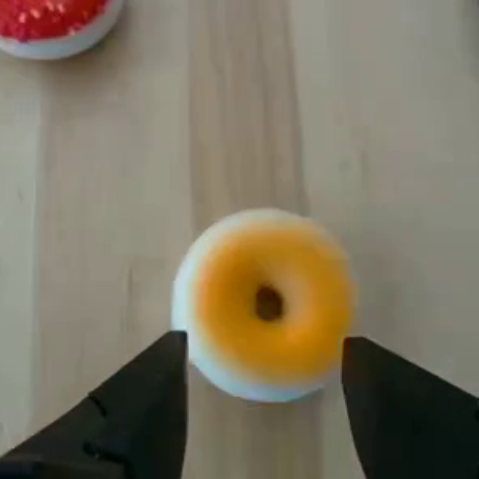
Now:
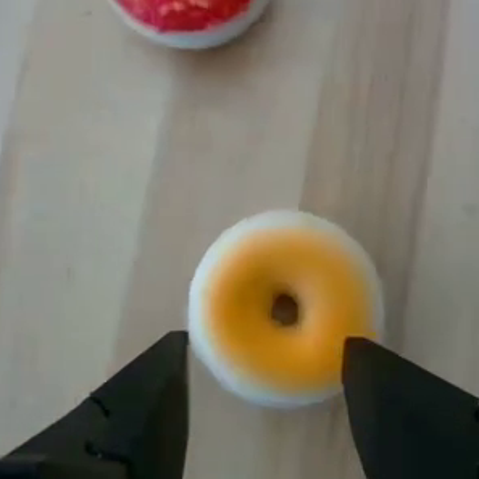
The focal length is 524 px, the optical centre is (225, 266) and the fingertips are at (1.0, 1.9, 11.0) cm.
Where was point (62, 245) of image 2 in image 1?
out of view
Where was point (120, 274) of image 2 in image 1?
[25, 292]
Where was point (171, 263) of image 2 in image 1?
[78, 272]
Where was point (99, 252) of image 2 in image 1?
out of view
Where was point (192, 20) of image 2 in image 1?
[53, 26]
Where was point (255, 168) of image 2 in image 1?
[142, 167]
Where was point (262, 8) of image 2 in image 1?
[118, 10]
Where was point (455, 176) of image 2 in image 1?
[325, 141]
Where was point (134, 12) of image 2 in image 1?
out of view
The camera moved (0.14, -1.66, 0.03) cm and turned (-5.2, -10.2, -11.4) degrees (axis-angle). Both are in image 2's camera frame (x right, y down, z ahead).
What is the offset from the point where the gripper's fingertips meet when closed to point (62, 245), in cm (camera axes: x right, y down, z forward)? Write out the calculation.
Match in image 1: out of view, so can't triangulate
Depth by eye ≈ 15.2 cm
Right of the camera = (x - centre x) × depth / focal length = (62 - 225) × 15.2 / 524 = -4.7 cm
Down from the camera = (y - centre y) × depth / focal length = (245 - 266) × 15.2 / 524 = -0.6 cm
Offset = (right, down, depth) - fingertips = (-4.7, -0.6, 15.2) - (1.0, 1.9, 11.0) = (-5.7, -2.5, 4.2) cm
Would closing now pinch that exact spot? no
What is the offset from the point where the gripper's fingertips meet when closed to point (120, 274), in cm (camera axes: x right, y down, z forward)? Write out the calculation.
Match in image 1: (25, 292)
Lens distortion: small
Without the rotation = (25, 292) rotated by (5.2, 10.2, 11.4) degrees = (129, 215)
Shift in y = 215 - 274 = -59 px
Pixels from centre = 215 - 266 = -51 px
Depth = (focal length × move down - pixels from centre × move ahead) / shift = (524 × (-1.66) - (-51) × 0.03) / (-59) = (-869.84 - (-1.53)) / (-59) = -868.31 / (-59) = 14.7 cm
Right of the camera = (x - centre x) × depth / focal length = (120 - 225) × 14.7 / 524 = -2.9 cm
Down from the camera = (y - centre y) × depth / focal length = (274 - 266) × 14.7 / 524 = 0.2 cm
Offset = (right, down, depth) - fingertips = (-2.9, 0.2, 14.7) - (1.0, 1.9, 11.0) = (-3.9, -1.7, 3.7) cm
Would closing now pinch that exact spot? no
